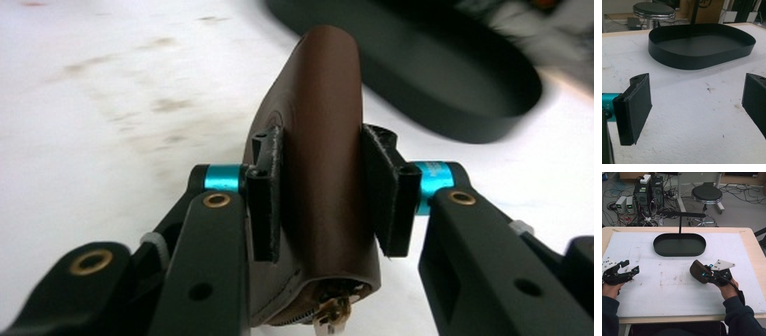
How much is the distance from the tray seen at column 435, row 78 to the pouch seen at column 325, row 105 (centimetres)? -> About 22.4 centimetres, straight-line.
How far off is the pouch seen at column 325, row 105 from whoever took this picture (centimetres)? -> 10.4 centimetres from the camera.
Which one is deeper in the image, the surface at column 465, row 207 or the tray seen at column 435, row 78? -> The tray seen at column 435, row 78 lies farther out.
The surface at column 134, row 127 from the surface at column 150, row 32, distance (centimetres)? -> Best guess: 10.7 centimetres.
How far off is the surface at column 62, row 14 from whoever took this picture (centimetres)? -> The depth is 24.6 centimetres.
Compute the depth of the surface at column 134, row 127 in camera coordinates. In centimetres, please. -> It's roughly 19.1 centimetres from the lens.
